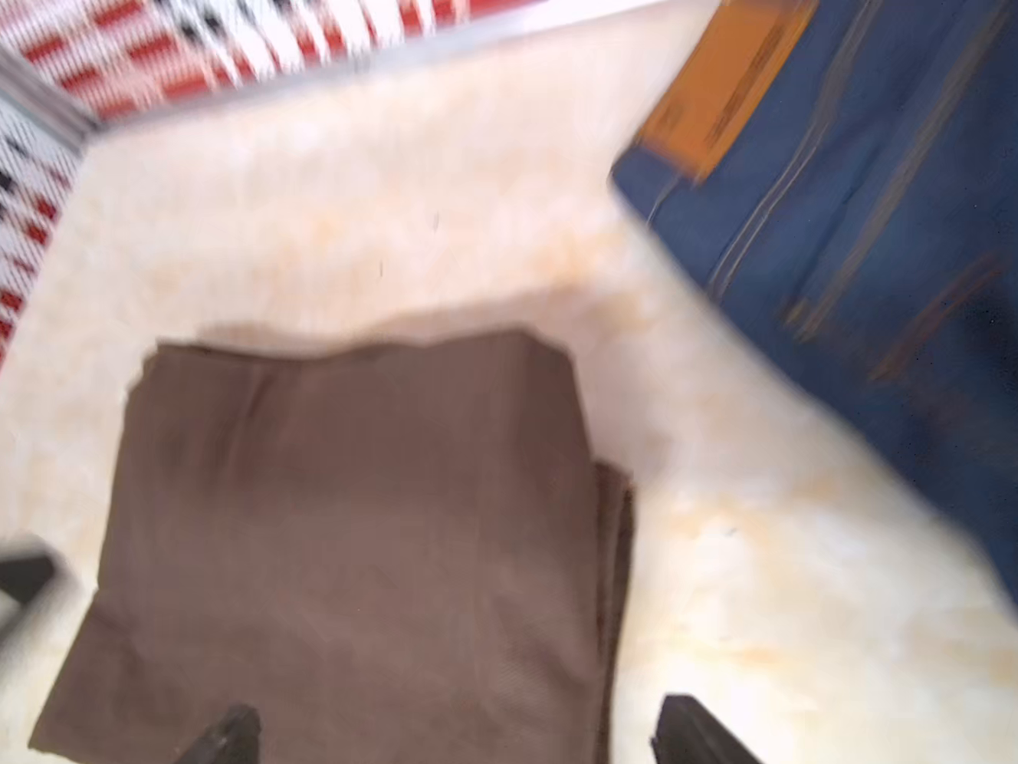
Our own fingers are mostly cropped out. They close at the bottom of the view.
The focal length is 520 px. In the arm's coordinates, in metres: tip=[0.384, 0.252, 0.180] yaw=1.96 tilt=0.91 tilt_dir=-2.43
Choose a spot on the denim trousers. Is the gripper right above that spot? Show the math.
Denim trousers: at (947, 239)
Going straight down, the gripper lands at: (571, 712)
Error right in the picture ~ 0.142 m
Error up in the picture ~ 0.138 m
Picture right, in the arm's axes = (cos(yaw), sin(yaw)) = (cos(1.96), sin(1.96)) = (-0.379, 0.925)
Picture up, in the arm's axes = (-sin(yaw), cos(yaw)) = (-0.925, -0.379)
Move = error right * picture right + error up * picture up = 0.142 * (-0.379, 0.925) + 0.138 * (-0.925, -0.379) = (-0.181, 0.079) m
Goal = tip + move = (0.384, 0.252) + (-0.181, 0.079) = (0.203, 0.331) m
Distance to move = sqrt((-0.181)**2 + 0.079**2) = 0.197 m
Lined up (within 0.02 m)? 0.197 >= 0.02, so no
